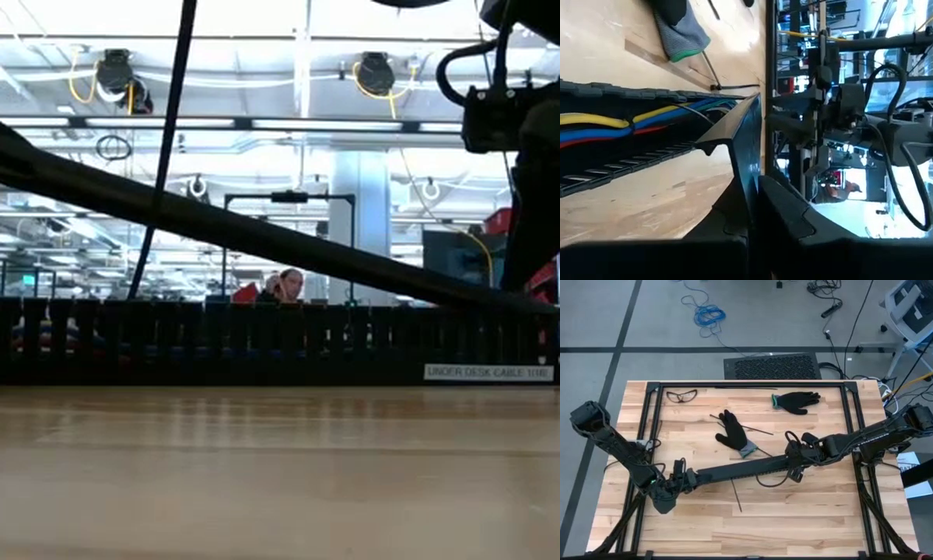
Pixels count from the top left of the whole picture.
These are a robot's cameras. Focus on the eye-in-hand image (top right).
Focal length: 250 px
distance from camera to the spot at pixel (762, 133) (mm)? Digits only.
675
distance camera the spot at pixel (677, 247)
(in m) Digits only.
0.034
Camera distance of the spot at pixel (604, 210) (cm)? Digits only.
17.8
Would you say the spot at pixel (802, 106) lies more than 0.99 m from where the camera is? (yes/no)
No.
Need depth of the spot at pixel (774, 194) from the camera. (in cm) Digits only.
8.4
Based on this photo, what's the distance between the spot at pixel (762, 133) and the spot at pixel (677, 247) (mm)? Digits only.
644
